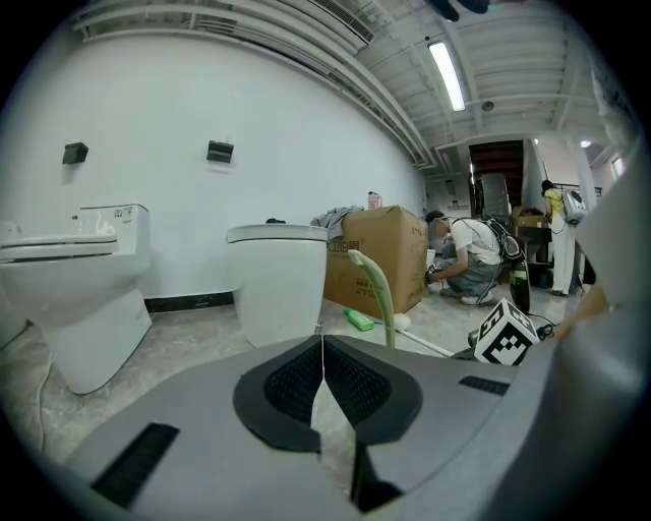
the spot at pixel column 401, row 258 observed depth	0.778 m.
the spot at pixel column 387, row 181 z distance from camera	2.166 m.
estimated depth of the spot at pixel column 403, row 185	2.595 m.
